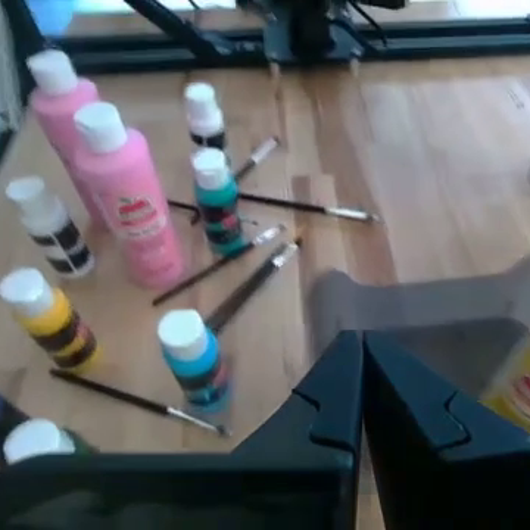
Q1. Is the yellow paint bottle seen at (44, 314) more than 2 cm wide? (yes/no)
A1. Yes.

Q2. Would moving the yellow paint bottle left or right bring it to the horizontal centre of the image?
A2. Right.

